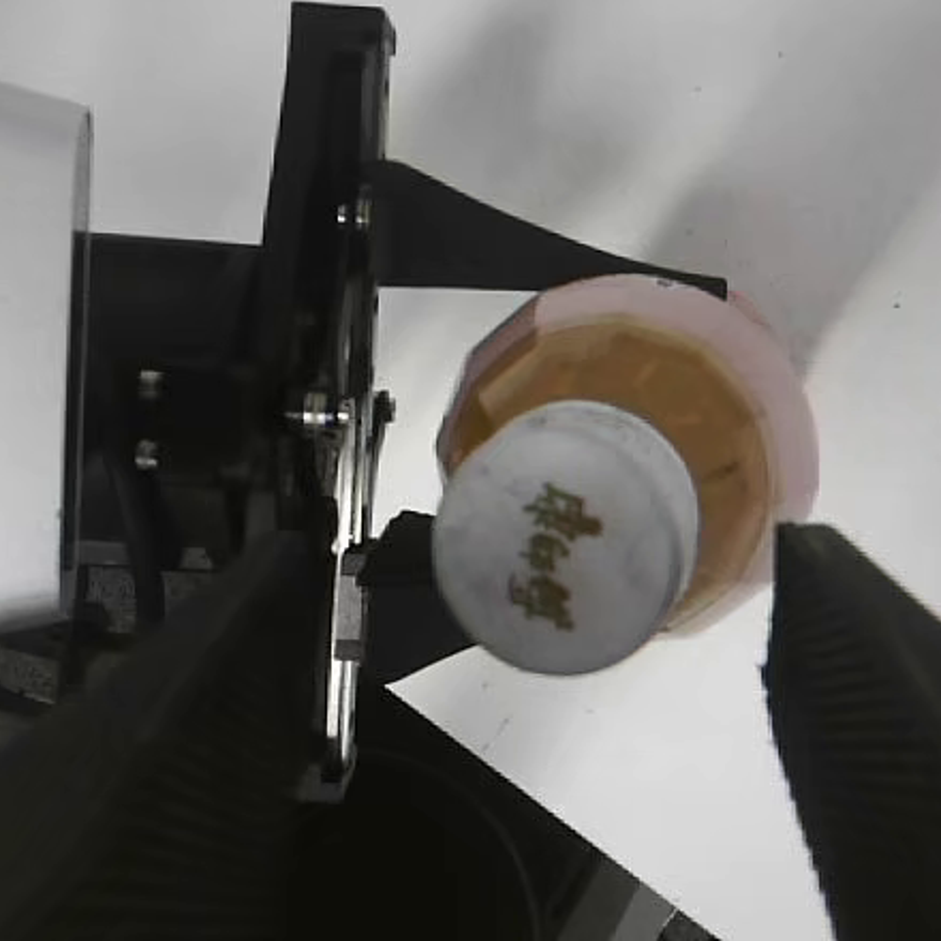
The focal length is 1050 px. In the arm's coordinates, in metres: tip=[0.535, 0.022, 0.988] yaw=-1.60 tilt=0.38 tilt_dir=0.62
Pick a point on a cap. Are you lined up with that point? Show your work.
Cap: at (567, 535)
Where the gripper would land: (545, 603)
Error right in the picture ≈ 0.002 m
Error up in the picture ≈ 0.008 m
Picture right, in the arm's axes = (cos(yaw), sin(yaw)) = (cos(-1.60), sin(-1.60)) = (-0.029, -1.000)
Picture up, in the arm's axes = (-sin(yaw), cos(yaw)) = (1.000, -0.029)
Move = error right × picture right + error up × picture up = 0.002 × (-0.029, -1.000) + 0.008 × (1.000, -0.029) = (0.008, -0.002) m
New position = tip + move = (0.535, 0.022) + (0.008, -0.002) = (0.543, 0.020) m
Distance to move = √(0.008² + (-0.002)²) = 0.008 m
Lined up (within 0.02 m)? 0.008 < 0.02, so yes
